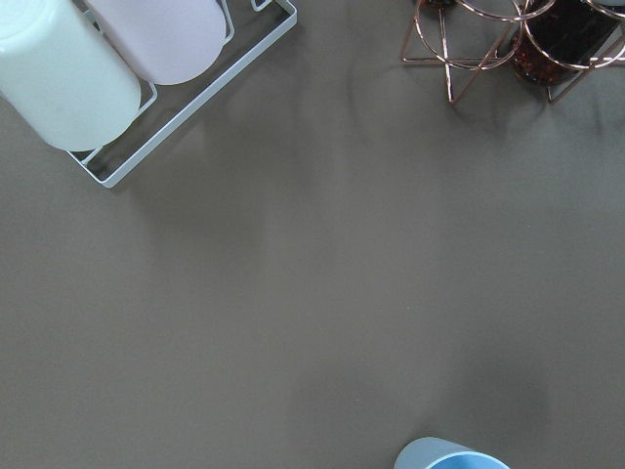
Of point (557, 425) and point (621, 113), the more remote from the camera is point (621, 113).
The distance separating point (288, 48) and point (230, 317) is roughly 0.240 m.
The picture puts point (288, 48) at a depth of 0.406 m.
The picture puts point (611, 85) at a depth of 0.410 m.
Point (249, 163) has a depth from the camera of 0.384 m.
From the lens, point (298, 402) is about 0.349 m away.
